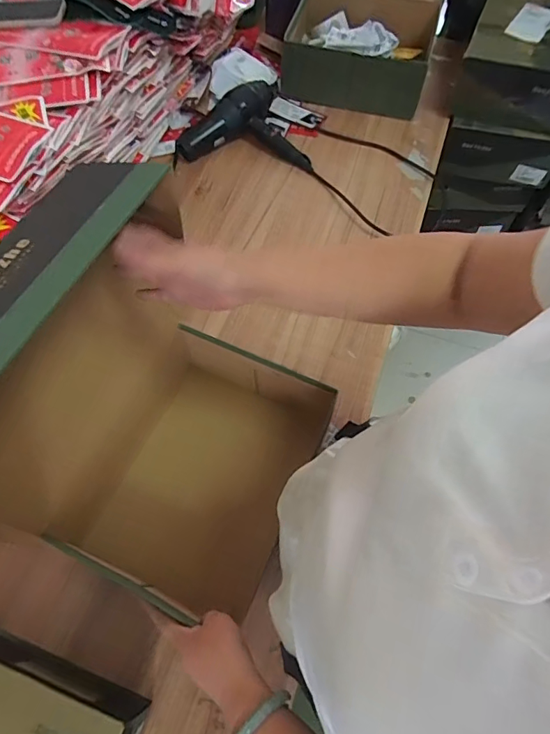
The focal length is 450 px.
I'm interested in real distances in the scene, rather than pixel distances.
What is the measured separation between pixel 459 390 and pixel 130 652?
0.560 m

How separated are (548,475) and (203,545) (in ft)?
1.838

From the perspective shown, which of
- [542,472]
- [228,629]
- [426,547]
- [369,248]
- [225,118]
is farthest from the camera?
[225,118]

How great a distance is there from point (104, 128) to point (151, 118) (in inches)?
6.48

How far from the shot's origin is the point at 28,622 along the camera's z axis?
569 mm

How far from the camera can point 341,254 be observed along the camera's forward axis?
1.339ft

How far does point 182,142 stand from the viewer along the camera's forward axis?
974mm

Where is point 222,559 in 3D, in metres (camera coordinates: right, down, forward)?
(-0.077, 0.279, 0.657)

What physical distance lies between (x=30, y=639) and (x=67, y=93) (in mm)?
833

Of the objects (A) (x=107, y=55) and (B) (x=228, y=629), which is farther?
(A) (x=107, y=55)

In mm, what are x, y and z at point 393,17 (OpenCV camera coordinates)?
(293, -868, 1117)

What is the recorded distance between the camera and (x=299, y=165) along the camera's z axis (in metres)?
0.989

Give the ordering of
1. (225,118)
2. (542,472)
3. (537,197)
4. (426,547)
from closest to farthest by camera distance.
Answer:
(542,472)
(426,547)
(225,118)
(537,197)

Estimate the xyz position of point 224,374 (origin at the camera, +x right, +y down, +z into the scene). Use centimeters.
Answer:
(-8.4, 1.1, 72.8)

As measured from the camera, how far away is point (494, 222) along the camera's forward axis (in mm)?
1299

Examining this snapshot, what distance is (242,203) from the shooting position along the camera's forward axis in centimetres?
97.6

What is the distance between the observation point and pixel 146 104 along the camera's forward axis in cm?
91.2

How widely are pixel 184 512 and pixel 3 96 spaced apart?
28.90 inches

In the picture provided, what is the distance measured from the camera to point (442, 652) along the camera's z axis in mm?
192

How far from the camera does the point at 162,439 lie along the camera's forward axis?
686 millimetres

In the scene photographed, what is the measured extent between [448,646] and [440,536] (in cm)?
4.4

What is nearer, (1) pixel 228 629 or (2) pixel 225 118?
(1) pixel 228 629

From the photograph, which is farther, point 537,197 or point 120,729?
point 537,197
